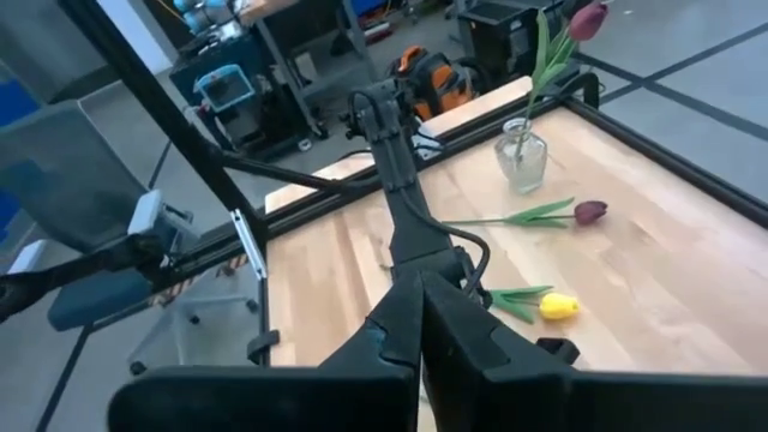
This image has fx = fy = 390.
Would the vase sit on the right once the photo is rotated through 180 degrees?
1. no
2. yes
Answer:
1.
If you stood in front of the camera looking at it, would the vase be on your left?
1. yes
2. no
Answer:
1.
